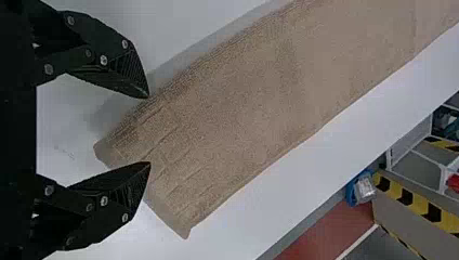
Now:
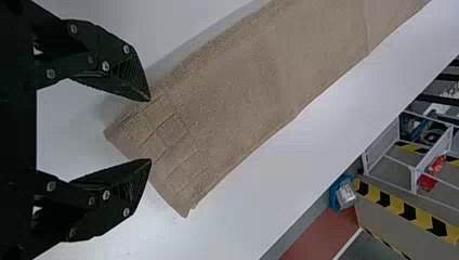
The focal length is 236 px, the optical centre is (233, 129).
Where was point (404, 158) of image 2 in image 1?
[434, 156]
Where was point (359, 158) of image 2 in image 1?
[384, 153]
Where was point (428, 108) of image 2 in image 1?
out of view
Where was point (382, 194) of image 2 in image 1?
[404, 192]
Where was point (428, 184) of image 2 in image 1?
[458, 185]
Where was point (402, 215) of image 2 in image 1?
[425, 215]
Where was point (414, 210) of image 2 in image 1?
[439, 212]
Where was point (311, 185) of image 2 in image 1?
[328, 178]
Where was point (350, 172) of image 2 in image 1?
[371, 167]
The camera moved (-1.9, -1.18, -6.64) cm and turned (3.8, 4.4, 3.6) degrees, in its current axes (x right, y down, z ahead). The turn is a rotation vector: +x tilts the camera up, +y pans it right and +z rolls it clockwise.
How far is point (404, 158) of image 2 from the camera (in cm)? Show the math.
In image 1: (434, 156)
Lens distortion: small
Corrected for the turn = (434, 156) rotated by (-3.8, -4.4, -3.6) degrees = (408, 158)
Disparity in x = 408 − 404 = 4 px, too small to triangulate
Estimated depth ≈ 221.1 cm
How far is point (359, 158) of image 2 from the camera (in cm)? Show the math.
In image 1: (384, 153)
Lens distortion: small
Corrected for the turn = (384, 153) rotated by (-3.8, -4.4, -3.6) degrees = (362, 159)
Disparity in x = 362 − 359 = 3 px, too small to triangulate
Estimated depth ≈ 219.1 cm
